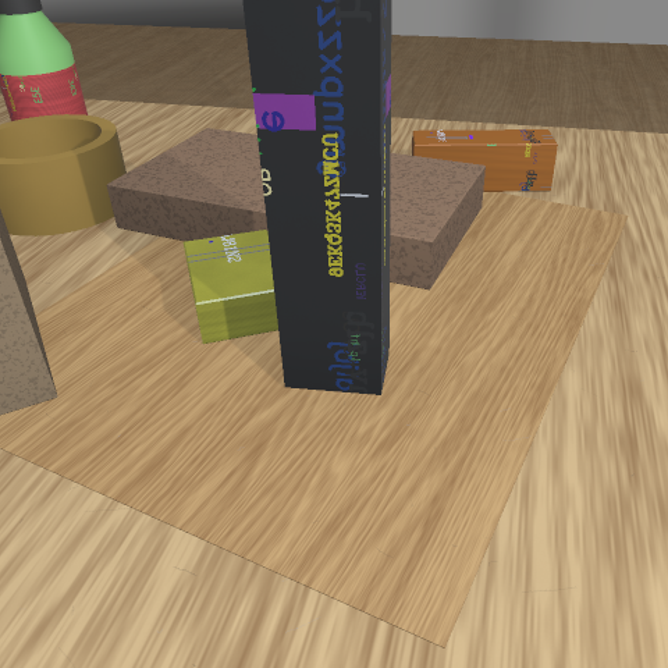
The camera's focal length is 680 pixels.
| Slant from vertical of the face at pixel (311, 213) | 0 deg |
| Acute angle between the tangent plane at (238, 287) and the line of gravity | 90 deg |
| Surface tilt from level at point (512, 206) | 0 deg |
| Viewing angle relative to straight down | 55 deg |
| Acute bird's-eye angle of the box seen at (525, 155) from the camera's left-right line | 3 deg |
